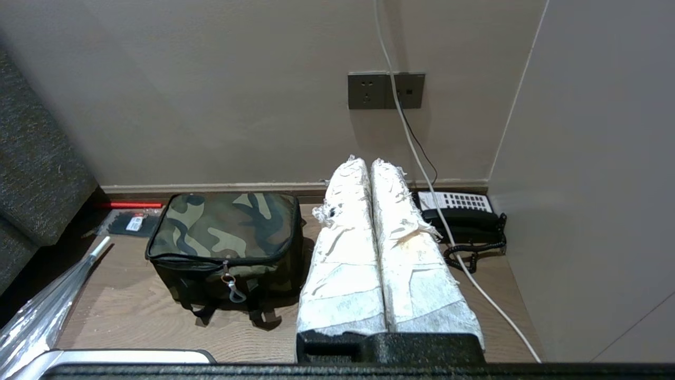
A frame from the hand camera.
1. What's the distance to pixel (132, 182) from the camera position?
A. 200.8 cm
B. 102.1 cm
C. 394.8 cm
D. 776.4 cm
B
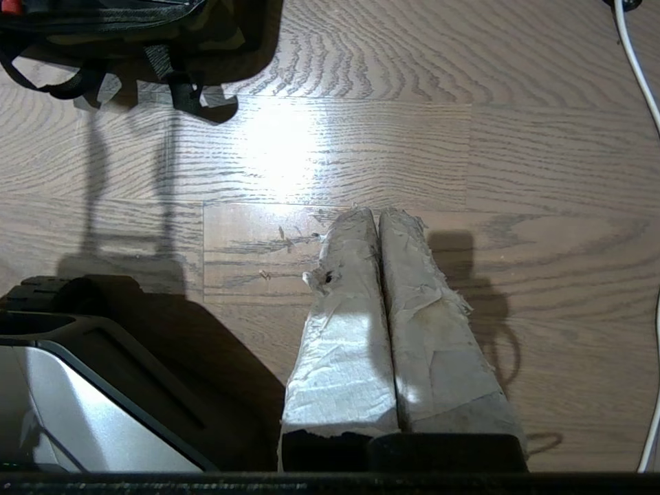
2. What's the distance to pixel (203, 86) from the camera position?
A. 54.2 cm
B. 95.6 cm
A
